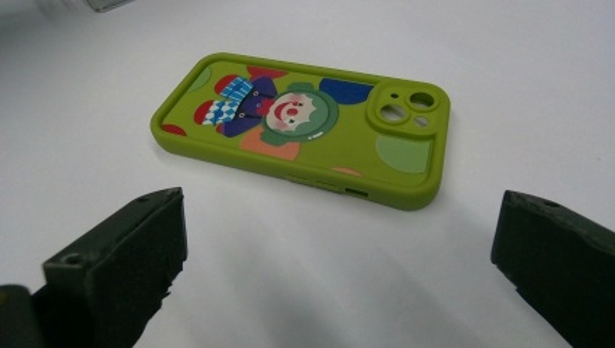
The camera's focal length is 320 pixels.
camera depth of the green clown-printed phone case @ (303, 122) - 16 centimetres.
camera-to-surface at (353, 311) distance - 12 centimetres.
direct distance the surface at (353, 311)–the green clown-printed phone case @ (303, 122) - 9 centimetres.
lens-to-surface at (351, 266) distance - 13 centimetres.
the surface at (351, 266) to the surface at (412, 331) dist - 3 centimetres.
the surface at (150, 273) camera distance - 7 centimetres.
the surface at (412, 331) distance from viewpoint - 11 centimetres.
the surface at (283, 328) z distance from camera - 12 centimetres.
